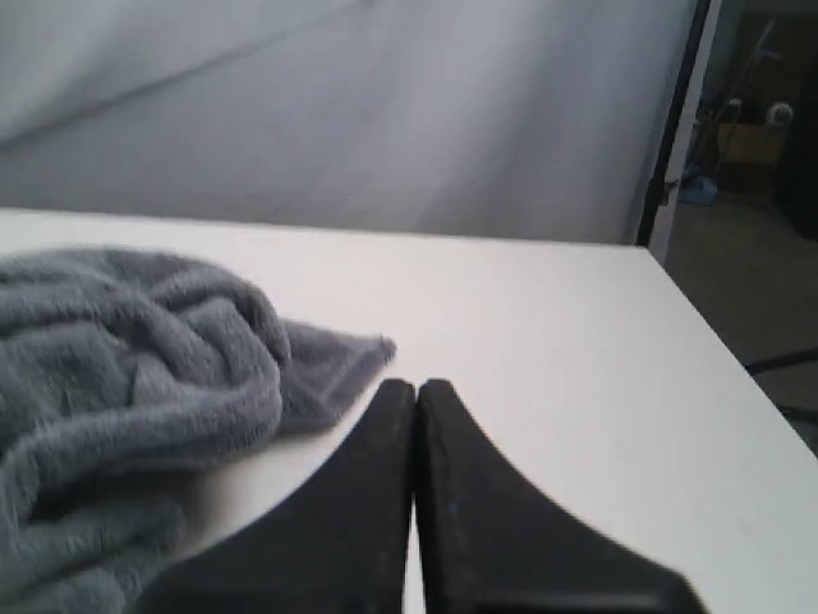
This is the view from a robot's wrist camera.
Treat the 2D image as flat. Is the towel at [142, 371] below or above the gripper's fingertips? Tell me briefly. In the 2D image, the towel at [142, 371] is above the gripper's fingertips.
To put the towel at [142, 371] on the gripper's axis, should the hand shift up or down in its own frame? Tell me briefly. It's down in the gripper's frame.
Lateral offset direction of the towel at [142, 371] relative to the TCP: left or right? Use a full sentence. The side of the gripper that the towel at [142, 371] is on is the left.
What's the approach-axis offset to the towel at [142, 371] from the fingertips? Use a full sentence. The forward distance from the fingertips along the tool axis to the towel at [142, 371] is 19.6cm.
